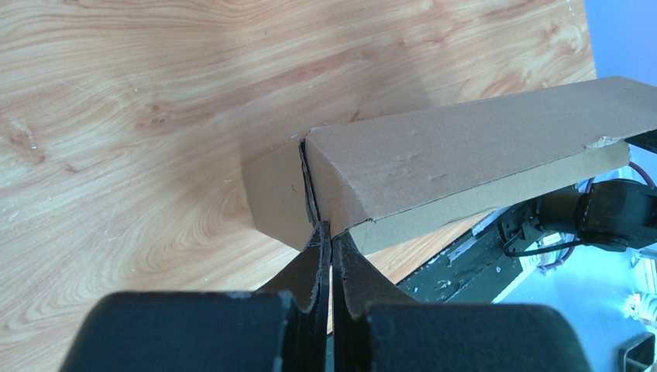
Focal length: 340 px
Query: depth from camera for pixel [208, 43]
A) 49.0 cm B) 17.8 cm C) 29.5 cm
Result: C
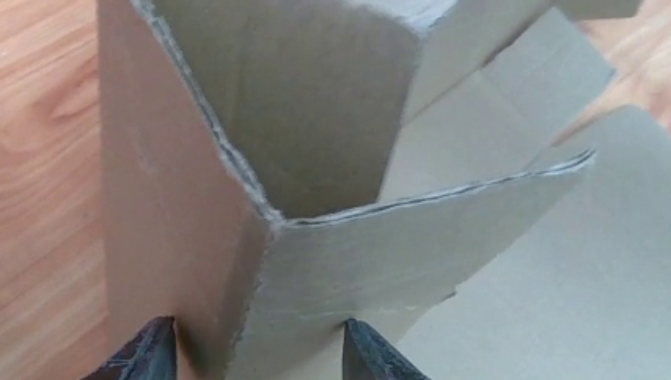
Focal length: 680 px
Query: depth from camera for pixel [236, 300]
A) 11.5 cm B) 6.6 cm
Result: A
